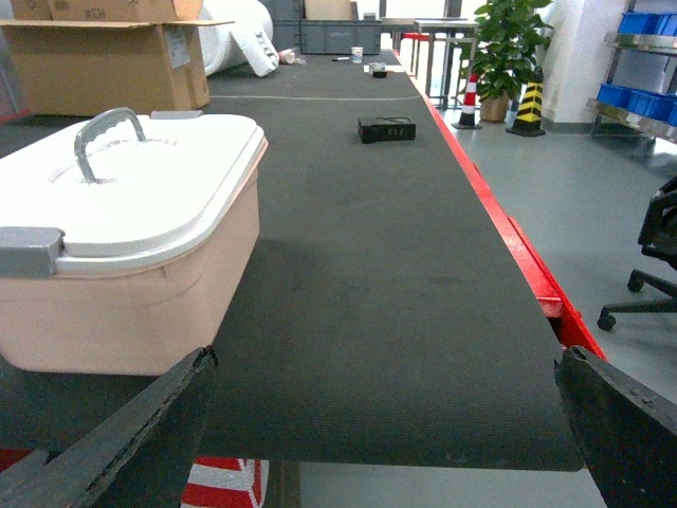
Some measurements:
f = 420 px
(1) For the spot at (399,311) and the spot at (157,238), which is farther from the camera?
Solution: spot at (399,311)
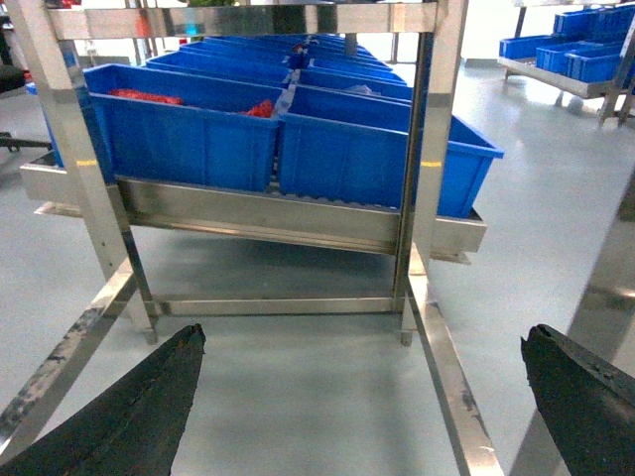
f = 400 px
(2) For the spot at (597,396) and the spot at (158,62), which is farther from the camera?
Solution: spot at (158,62)
